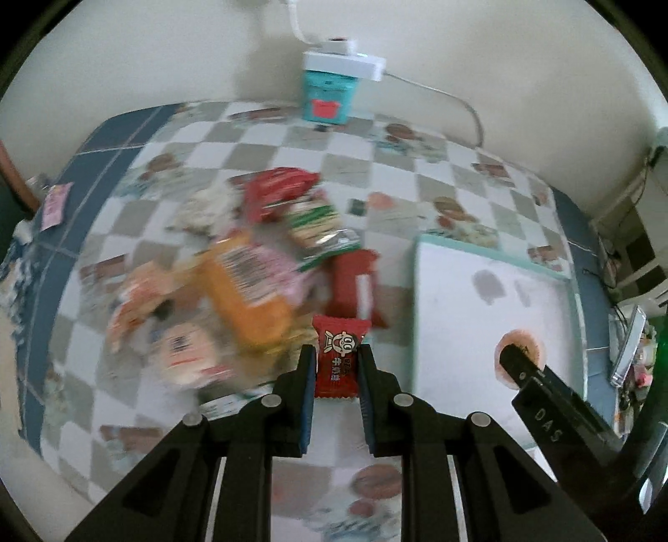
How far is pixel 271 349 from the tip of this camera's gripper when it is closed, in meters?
0.06

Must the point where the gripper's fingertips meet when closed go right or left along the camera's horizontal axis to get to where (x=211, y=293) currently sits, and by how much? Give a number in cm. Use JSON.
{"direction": "left", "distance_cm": 8.4}

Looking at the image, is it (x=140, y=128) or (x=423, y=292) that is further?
(x=140, y=128)

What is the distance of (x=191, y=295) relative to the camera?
0.23m

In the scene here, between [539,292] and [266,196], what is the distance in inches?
14.93

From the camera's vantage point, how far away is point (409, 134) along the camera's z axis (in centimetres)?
36.6

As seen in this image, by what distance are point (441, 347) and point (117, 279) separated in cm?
36.3

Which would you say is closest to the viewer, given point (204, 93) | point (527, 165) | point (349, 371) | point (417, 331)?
point (349, 371)

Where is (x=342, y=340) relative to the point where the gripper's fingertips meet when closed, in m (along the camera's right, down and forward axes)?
(0.005, -0.009, -0.010)

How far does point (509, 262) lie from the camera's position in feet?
0.88

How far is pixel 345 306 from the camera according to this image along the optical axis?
217 mm

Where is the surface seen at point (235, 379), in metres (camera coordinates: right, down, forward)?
(-0.075, 0.071, 0.178)

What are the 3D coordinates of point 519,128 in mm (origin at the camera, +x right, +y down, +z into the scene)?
(364, -308, 327)

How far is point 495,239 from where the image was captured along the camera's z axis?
0.994 ft

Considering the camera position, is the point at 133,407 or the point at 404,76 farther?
the point at 404,76

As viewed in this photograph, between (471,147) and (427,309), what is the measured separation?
35.3cm

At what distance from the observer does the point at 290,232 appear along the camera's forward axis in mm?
222

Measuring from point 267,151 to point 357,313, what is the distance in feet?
0.84

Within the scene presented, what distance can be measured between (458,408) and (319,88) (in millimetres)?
435

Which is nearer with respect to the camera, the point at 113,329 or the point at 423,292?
the point at 113,329

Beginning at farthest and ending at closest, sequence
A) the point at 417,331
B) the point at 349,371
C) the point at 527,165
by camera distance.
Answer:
the point at 527,165
the point at 417,331
the point at 349,371

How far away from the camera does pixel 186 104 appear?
346 mm

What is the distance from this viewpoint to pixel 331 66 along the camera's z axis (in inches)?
10.29

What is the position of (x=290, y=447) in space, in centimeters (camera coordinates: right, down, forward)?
(-1.2, 4.5, 6.2)

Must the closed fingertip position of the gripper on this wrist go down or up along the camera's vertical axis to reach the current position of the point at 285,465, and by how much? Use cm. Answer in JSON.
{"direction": "down", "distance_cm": 12.0}

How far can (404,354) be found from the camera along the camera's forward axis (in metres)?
0.23

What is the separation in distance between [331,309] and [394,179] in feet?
0.68
